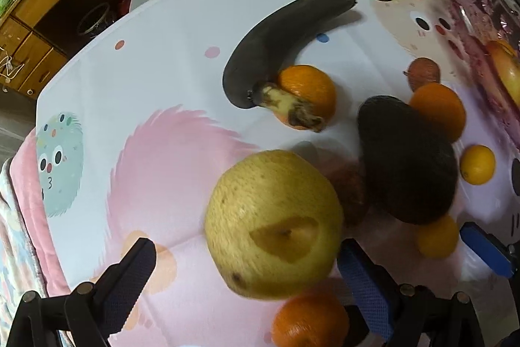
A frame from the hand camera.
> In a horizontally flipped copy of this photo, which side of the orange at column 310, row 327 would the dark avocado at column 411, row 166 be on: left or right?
left
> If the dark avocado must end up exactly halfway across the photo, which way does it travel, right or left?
left
